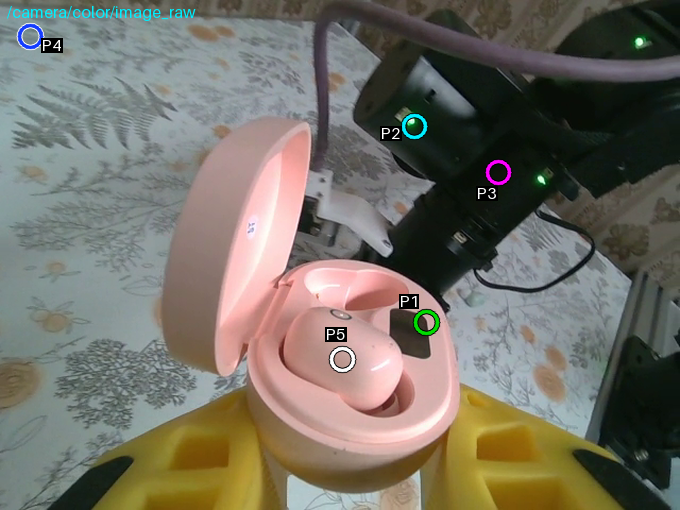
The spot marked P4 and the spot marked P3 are 47.2 centimeters apart.
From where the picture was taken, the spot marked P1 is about 9.0 centimeters away.
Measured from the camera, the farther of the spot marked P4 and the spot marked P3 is the spot marked P4.
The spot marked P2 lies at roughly 20.4 centimeters from the camera.
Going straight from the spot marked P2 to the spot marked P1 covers 14.0 centimeters.
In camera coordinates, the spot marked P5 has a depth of 6.6 centimeters.
